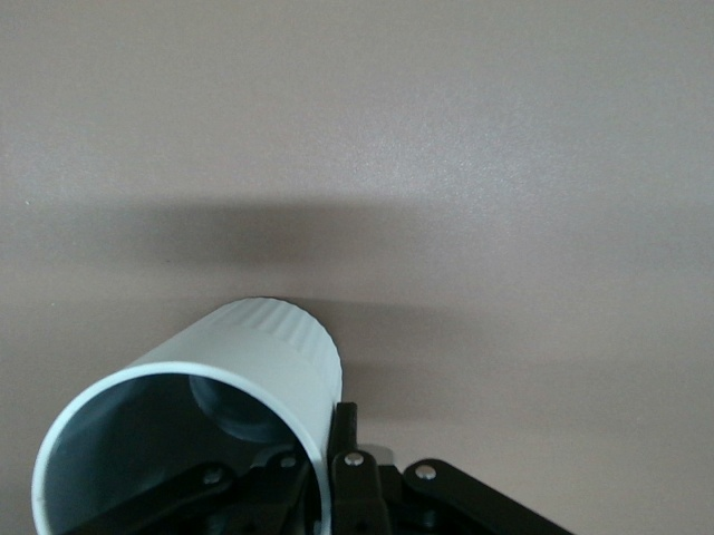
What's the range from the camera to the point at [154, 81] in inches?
7.2
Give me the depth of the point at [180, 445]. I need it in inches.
7.0
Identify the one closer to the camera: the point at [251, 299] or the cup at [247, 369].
cup at [247, 369]
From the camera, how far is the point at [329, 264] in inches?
7.7
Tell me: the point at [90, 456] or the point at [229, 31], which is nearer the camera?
point at [90, 456]
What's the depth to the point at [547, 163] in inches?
7.4
